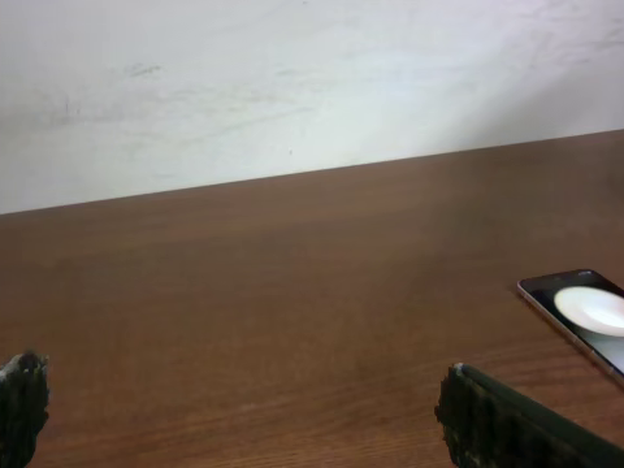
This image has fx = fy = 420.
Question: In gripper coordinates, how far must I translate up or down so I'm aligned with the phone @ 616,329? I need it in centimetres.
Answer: Go 13.1 centimetres down.

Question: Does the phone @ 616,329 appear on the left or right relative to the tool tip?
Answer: Looks like right.

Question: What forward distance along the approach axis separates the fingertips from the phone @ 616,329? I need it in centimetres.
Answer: About 18.1 centimetres.

